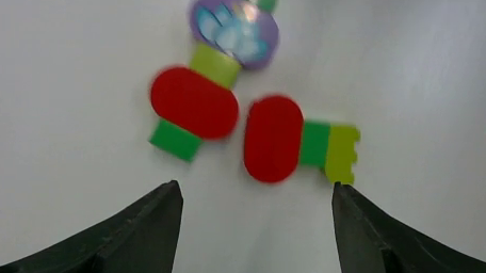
1. Find the true width of the green brick at x=172, y=139. (Unit: centimetres) Roughly is fine.
2 cm
2. I need the length of the green brick at x=172, y=139.
a) 6 cm
b) 2 cm
c) 3 cm
d) 11 cm
c
3. Find the depth of the green brick at x=172, y=139.
a) 106 cm
b) 55 cm
c) 28 cm
c
